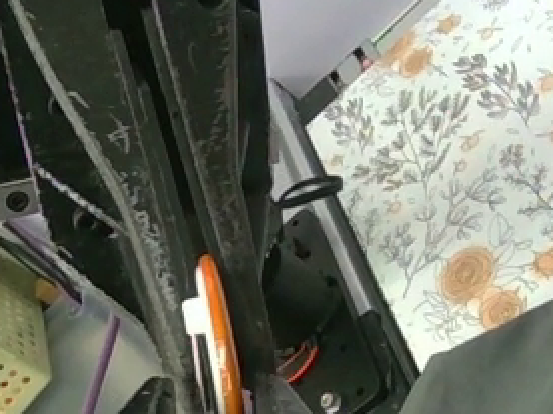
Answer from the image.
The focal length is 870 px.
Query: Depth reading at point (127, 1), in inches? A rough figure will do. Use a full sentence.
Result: The range from the camera to point (127, 1) is 7 inches.
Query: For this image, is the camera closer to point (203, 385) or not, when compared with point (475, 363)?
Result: yes
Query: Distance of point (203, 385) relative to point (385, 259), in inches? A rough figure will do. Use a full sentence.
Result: The 3D distance between point (385, 259) and point (203, 385) comes to 18 inches.
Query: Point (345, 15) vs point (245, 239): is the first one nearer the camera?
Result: no
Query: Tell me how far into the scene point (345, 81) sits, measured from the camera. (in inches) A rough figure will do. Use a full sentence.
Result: In camera coordinates, point (345, 81) has a depth of 31 inches.
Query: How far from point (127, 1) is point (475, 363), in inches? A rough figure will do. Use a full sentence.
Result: The distance from point (475, 363) to point (127, 1) is 14 inches.
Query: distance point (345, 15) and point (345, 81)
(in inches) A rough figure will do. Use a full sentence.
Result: The 3D distance between point (345, 15) and point (345, 81) comes to 3 inches.
